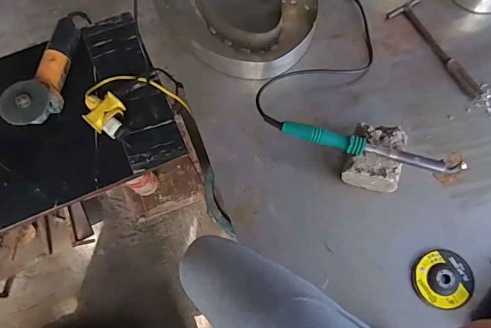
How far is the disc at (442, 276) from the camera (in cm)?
60.4
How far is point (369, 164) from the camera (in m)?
0.595
